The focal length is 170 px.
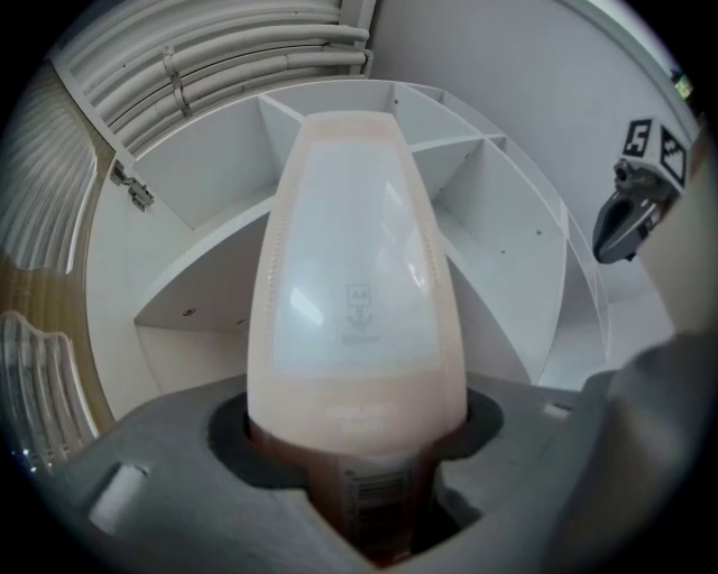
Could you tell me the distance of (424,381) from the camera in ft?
0.21

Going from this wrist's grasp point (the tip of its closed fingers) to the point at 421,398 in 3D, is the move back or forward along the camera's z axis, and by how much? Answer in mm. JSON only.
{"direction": "back", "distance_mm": 50}

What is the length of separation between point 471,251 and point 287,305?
55.6 cm

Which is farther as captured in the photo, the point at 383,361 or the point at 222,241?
the point at 222,241

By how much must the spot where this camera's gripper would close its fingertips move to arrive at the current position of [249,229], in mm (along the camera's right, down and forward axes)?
(-99, -100, 14)

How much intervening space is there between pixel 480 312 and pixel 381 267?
5.65 inches

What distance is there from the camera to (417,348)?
0.223 ft

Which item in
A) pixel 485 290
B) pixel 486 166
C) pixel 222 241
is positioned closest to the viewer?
pixel 222 241

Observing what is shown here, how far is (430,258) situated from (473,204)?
0.50 metres

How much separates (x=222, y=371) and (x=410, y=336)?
221 millimetres

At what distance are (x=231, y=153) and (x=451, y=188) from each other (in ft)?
1.89

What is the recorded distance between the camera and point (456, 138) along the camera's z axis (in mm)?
235

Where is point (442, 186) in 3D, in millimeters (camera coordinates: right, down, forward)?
(244, -285, 426)

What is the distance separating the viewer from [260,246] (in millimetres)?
151

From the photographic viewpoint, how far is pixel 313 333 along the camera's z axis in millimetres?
67

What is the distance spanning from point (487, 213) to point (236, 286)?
1.942ft

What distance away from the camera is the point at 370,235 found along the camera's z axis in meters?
0.08

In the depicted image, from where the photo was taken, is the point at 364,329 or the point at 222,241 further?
the point at 222,241

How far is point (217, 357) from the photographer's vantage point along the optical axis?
167 millimetres

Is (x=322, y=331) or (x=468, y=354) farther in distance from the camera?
(x=468, y=354)

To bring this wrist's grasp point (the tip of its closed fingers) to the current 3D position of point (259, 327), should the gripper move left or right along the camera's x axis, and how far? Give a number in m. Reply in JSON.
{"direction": "left", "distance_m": 0.051}

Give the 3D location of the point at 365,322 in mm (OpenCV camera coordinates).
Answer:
(3, 16, 70)

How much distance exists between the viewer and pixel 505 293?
43.6 cm

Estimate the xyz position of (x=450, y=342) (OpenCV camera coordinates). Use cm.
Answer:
(4.1, 2.6, 6.9)

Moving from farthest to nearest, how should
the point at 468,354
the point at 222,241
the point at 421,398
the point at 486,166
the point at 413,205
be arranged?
the point at 486,166
the point at 468,354
the point at 222,241
the point at 413,205
the point at 421,398

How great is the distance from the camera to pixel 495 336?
15.2 centimetres

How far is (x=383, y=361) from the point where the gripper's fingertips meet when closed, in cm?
5.0
